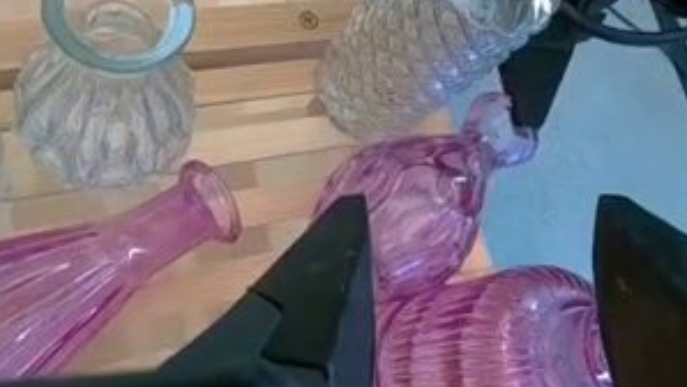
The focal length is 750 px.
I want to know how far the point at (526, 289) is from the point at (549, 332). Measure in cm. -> 1.5 centimeters
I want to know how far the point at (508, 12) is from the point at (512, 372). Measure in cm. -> 11.6 centimeters
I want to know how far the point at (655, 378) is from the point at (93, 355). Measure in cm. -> 24.4 centimeters
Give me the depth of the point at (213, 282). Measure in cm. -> 30.3 centimeters
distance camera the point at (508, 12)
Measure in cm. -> 24.5 centimeters
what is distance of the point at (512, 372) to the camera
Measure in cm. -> 22.7 centimeters
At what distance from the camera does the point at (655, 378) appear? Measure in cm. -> 7.7 centimeters
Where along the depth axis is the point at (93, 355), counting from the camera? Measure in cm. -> 28.5 centimeters
